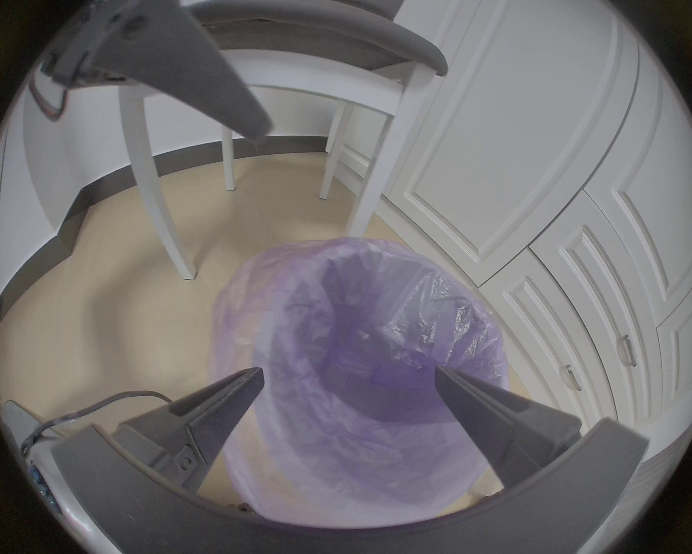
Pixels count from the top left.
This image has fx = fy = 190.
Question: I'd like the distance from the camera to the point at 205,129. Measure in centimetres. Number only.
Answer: 49.9

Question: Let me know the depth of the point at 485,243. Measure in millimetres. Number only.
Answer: 407

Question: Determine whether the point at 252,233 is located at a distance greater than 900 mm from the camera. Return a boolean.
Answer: false

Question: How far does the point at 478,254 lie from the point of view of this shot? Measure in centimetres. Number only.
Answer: 43.4

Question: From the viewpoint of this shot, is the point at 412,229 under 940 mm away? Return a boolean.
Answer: true

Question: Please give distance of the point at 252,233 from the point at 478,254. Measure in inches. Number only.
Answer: 23.8

